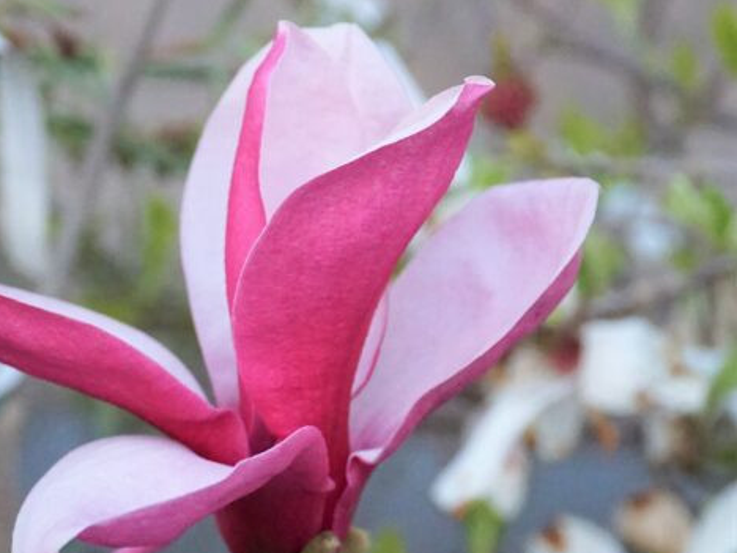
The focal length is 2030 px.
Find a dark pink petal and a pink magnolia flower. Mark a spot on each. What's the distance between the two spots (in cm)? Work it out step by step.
Dark pink petal: at (340, 270), depth: about 29.1 cm
Pink magnolia flower: at (279, 314), depth: about 29.5 cm
Gap across the image: about 1.1 cm
Depth gap = 29.5 - 29.1 = 0.4 cm
Distance = sqrt(gap across the image^2 + depth gap^2) = sqrt(1.1^2 + 0.4^2) = 1.2 cm
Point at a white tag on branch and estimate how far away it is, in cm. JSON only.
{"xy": [14, 109], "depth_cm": 47.2}
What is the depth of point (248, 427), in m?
0.316
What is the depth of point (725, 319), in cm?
65.4
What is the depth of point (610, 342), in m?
0.555
